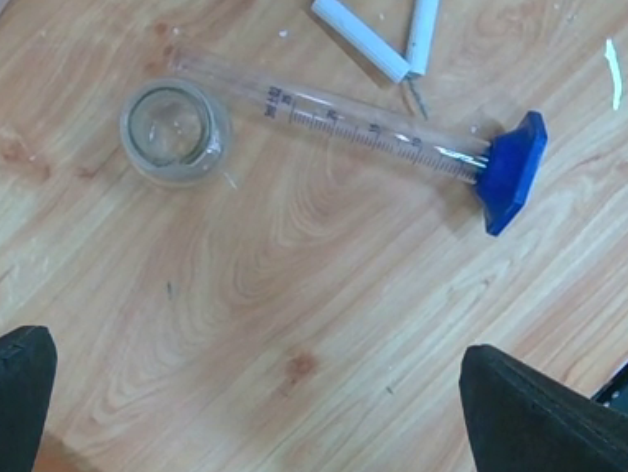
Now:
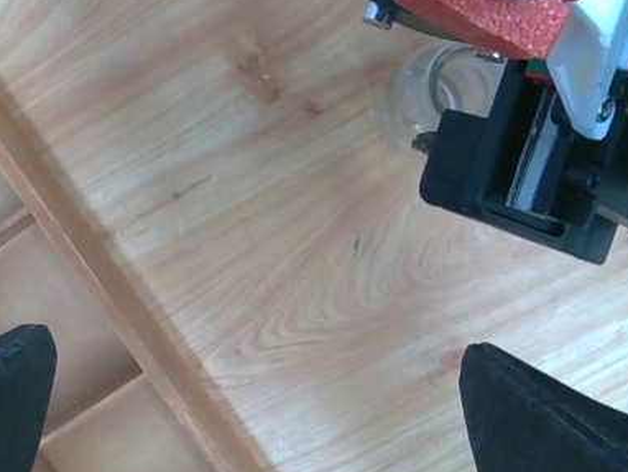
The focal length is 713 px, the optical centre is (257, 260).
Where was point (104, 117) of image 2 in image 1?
out of view
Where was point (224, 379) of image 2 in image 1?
[88, 449]
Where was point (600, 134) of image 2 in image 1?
moved
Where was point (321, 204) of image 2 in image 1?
[123, 260]
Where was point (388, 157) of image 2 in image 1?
[170, 197]
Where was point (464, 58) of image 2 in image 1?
[162, 98]
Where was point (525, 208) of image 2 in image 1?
moved
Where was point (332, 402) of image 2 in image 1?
[197, 441]
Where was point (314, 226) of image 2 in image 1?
[124, 282]
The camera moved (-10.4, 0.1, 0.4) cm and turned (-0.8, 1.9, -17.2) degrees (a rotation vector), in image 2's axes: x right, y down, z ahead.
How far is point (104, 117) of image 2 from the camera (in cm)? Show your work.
Same point in image 1: out of view, so can't triangulate
Depth by eye ≈ 33.6 cm
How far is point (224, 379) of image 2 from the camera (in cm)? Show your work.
Same point in image 1: (88, 449)
Lens distortion: small
Without the rotation = (88, 449) rotated by (0.8, -1.9, 17.2) degrees = (16, 378)
Shift in x = 16 - 224 = -208 px
Pixels from centre = 16 - 257 = -241 px
Depth = (focal length × move right - pixels from centre × move ahead) / shift = (713 × (-10.4) - (-241) × 0.4) / (-208) = (-7415.2 - (-96.4)) / (-208) = -7318.8 / (-208) = 35.2 cm
